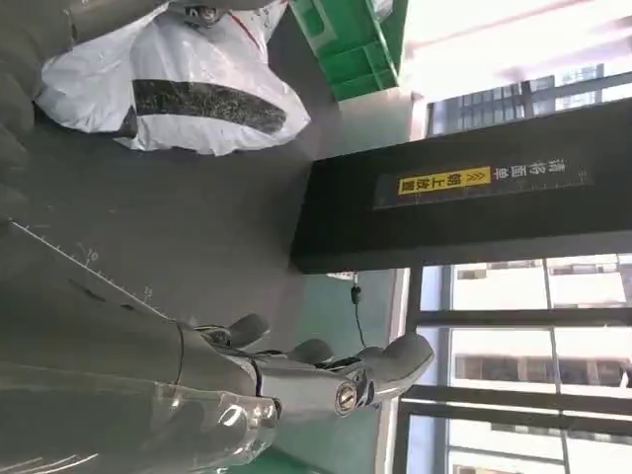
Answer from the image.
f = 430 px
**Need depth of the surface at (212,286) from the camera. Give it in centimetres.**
35.9 cm

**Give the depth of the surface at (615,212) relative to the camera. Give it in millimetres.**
341 mm

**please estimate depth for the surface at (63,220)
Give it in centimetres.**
24.1 cm

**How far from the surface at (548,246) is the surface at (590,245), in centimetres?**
3.1 cm

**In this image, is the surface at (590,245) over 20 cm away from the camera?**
yes

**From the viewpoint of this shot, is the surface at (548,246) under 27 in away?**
yes

